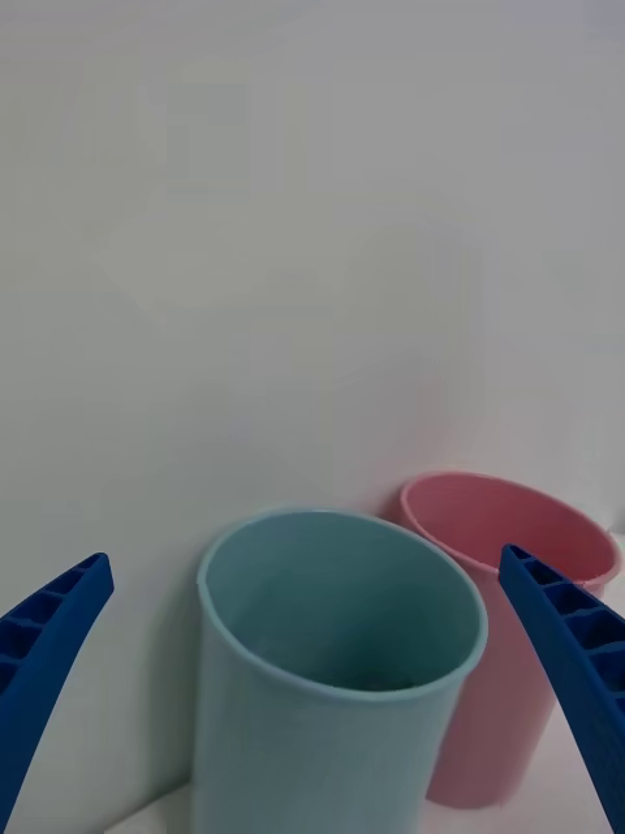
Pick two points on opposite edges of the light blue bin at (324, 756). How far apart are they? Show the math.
True size ~ 13.5 cm
Edge pixels: (201, 670), (465, 678)
Size in pixels = sqrt((465 - 201)**2 + (678 - 670)**2) = 264 px
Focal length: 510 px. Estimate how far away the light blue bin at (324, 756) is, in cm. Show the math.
Depth = focal length * true size / size in pixels = 510 * 13.5 / 264 = 26.1 cm
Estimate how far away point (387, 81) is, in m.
0.299
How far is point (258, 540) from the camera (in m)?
0.346
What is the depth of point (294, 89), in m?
0.266
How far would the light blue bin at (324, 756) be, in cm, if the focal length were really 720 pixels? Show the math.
Depth = focal length * true size / size in pixels = 720 * 13.5 / 264 = 36.8 cm
